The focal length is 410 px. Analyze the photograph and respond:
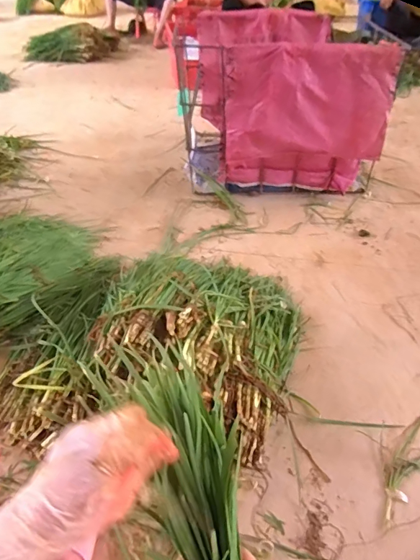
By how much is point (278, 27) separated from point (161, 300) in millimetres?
1477

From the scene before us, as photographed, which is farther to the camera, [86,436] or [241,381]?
[241,381]

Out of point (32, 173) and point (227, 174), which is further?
point (32, 173)

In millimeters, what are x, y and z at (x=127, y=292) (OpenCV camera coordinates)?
(-186, 28, 924)

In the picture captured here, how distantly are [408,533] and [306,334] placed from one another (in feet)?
1.655

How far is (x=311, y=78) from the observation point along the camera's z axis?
4.530 feet

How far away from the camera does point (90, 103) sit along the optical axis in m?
2.491

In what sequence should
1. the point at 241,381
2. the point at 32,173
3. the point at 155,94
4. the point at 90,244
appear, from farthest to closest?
1. the point at 155,94
2. the point at 32,173
3. the point at 90,244
4. the point at 241,381

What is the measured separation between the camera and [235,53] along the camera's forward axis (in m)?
1.330

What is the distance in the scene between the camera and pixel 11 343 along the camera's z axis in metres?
1.093

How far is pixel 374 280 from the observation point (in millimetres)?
1294

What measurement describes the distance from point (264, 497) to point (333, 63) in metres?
1.307

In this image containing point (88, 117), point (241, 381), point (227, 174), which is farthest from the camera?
point (88, 117)

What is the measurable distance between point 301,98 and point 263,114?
0.140 m

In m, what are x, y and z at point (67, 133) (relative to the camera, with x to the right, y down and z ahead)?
(-0.731, -0.749, 2.130)

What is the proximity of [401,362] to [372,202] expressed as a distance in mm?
825

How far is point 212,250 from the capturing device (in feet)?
4.622

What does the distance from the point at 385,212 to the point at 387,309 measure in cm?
57.2

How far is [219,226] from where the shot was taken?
1520 mm

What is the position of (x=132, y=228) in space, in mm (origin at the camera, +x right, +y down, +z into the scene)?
(-285, -189, 1527)

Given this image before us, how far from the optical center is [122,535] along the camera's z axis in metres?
0.761

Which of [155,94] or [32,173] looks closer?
[32,173]

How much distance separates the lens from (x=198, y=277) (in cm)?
110.4
